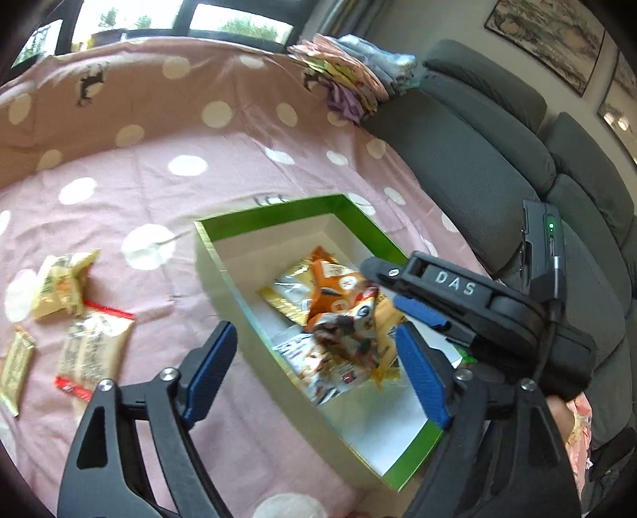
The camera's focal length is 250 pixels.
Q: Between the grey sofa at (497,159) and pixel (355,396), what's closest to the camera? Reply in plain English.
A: Comparing how far the grey sofa at (497,159) and pixel (355,396) are from the camera, the nearer is pixel (355,396).
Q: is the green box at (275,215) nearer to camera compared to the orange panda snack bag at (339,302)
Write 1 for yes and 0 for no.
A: 0
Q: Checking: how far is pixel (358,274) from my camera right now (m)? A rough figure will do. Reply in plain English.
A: Pixel (358,274) is at a depth of 0.20 m.
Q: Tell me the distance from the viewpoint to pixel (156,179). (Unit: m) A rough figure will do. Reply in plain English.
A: The distance from the camera to pixel (156,179) comes out to 0.30 m.
